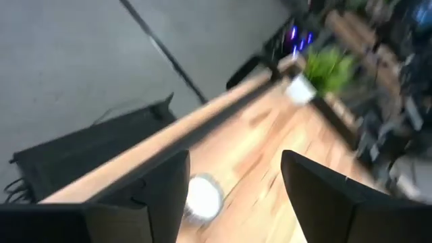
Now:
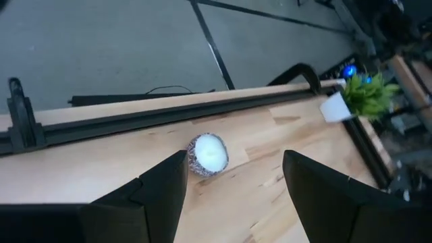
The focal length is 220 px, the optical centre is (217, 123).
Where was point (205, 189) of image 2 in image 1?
[208, 232]
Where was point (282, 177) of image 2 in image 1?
[274, 181]
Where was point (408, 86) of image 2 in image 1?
[347, 38]
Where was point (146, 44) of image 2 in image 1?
[80, 56]
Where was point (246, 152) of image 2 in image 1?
[233, 171]
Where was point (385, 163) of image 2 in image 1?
[350, 125]
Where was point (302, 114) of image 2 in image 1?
[272, 106]
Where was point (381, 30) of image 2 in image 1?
out of view
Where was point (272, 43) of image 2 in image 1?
[213, 21]
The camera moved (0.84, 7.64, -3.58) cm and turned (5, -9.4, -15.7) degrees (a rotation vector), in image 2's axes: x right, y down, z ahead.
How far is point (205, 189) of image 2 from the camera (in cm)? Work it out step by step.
Match in image 1: (208, 232)
Lens distortion: small
Corrected for the turn = (208, 232) rotated by (-5, 9.4, 15.7) degrees = (211, 254)
Parallax in y = 254 - 189 = 65 px
Pixels from centre = 254 - 123 = 131 px
Depth = (focal length * move down - pixels from centre * move ahead) / parallax = (220 * 7.64 - 131 * (-3.58)) / 65 = (1680.8 - (-468.98)) / 65 = 2149.78 / 65 = 33.1 cm
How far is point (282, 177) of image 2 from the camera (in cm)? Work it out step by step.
Match in image 1: (274, 181)
Lens distortion: small
Corrected for the turn = (274, 181) rotated by (-5, 9.4, 15.7) degrees = (294, 225)
Parallax in y = 225 - 177 = 48 px
Pixels from centre = 225 - 123 = 102 px
Depth = (focal length * move down - pixels from centre * move ahead) / parallax = (220 * 7.64 - 102 * (-3.58)) / 48 = (1680.8 - (-365.16)) / 48 = 2045.96 / 48 = 42.6 cm
